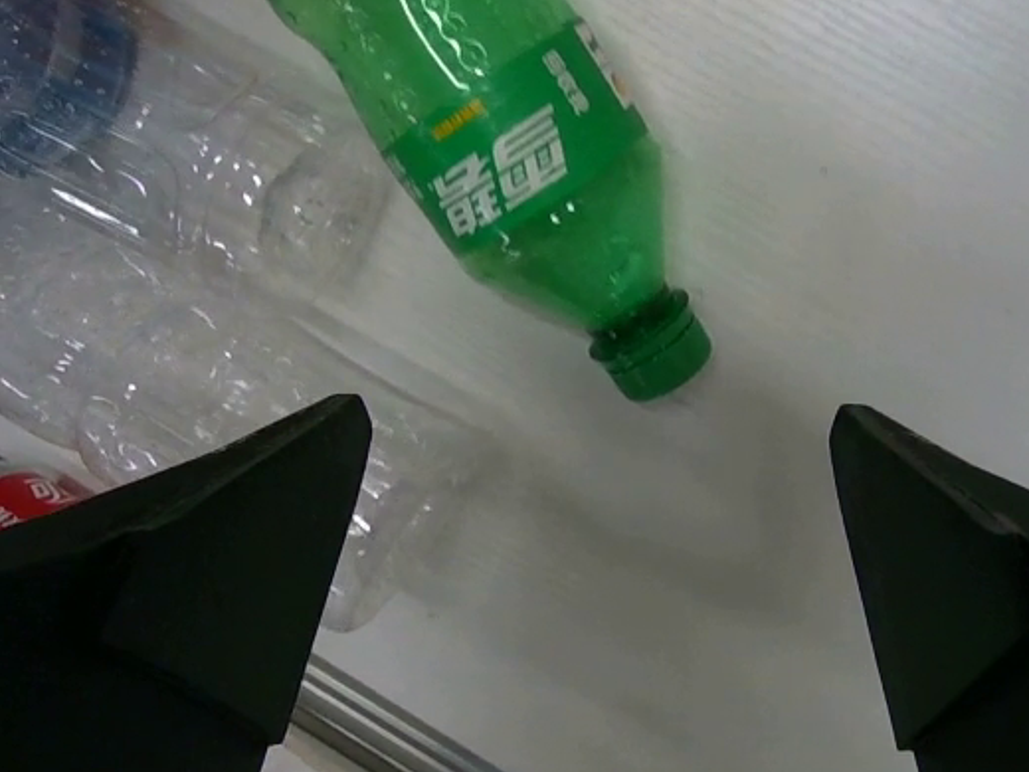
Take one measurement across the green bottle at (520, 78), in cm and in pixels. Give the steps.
Real size ≈ 5.9 cm
Opposite edges: (386, 162), (593, 33)
Size in the image = √((593 − 386)² + (162 − 33)²) = 244 px
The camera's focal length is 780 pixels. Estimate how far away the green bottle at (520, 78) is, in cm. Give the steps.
Depth = focal length × real size / size in the image = 780 × 5.9 / 244 = 18.9 cm
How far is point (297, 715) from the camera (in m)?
0.29
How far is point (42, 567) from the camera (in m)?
0.07
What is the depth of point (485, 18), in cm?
17.3
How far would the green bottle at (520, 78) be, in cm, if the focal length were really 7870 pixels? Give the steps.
Depth = focal length × real size / size in the image = 7870 × 5.9 / 244 = 190.3 cm
